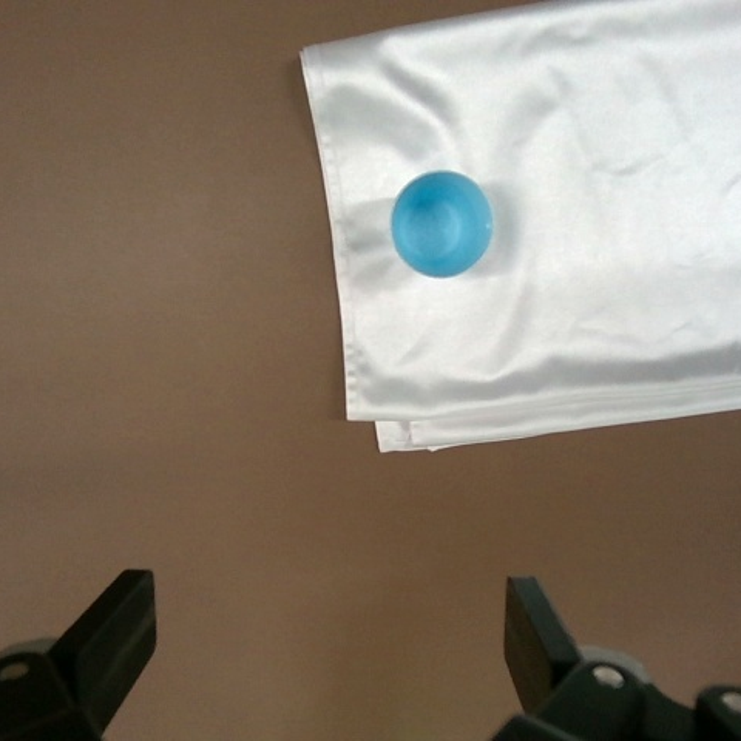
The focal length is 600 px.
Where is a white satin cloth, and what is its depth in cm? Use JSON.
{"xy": [661, 147], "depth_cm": 49.3}
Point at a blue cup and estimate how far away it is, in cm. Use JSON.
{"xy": [442, 215], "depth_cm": 43.5}
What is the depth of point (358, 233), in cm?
51.6
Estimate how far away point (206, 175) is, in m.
0.51
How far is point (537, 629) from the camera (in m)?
0.12
